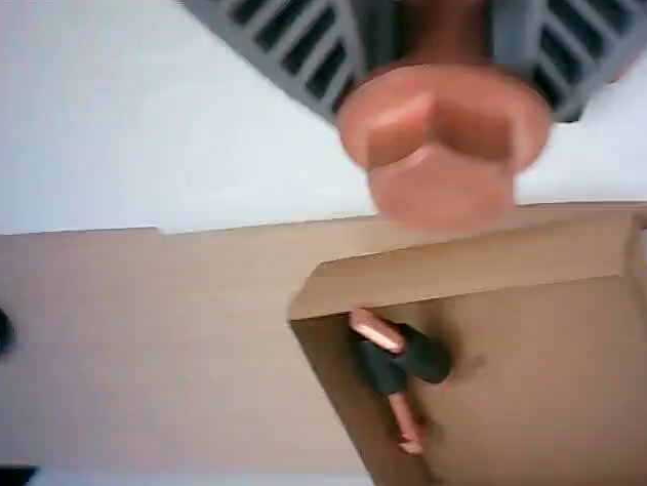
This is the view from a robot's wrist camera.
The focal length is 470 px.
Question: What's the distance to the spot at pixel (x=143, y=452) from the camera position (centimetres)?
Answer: 39.3 centimetres

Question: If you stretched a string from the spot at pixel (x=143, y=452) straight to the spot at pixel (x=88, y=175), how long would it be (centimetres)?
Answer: 23.3 centimetres

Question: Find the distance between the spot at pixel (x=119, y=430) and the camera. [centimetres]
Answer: 39.2 centimetres

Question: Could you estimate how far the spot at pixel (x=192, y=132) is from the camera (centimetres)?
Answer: 32.4 centimetres

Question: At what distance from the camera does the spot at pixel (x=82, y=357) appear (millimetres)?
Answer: 379 millimetres

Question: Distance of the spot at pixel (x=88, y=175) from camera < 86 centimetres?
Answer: yes

